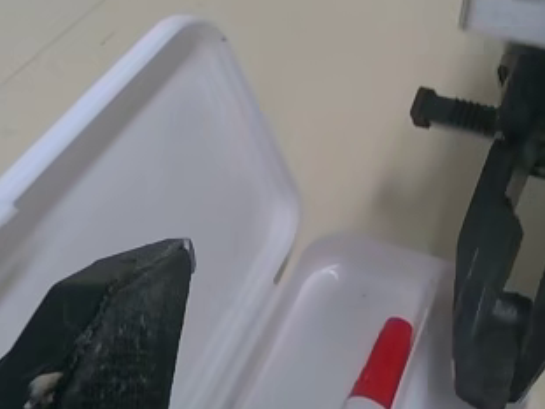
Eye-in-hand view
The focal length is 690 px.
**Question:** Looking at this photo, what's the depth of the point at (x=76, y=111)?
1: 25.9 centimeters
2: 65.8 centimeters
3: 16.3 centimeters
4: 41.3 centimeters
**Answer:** 3

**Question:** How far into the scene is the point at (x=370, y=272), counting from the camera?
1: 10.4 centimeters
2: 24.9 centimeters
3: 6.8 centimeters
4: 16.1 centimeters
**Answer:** 2

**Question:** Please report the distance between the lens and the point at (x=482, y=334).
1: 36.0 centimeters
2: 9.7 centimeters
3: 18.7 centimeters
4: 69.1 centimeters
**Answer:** 3

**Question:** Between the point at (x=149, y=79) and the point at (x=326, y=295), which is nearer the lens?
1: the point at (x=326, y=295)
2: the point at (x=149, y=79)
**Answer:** 2

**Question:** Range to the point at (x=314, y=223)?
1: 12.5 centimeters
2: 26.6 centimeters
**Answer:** 2

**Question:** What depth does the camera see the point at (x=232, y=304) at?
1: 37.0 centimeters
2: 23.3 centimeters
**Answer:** 2

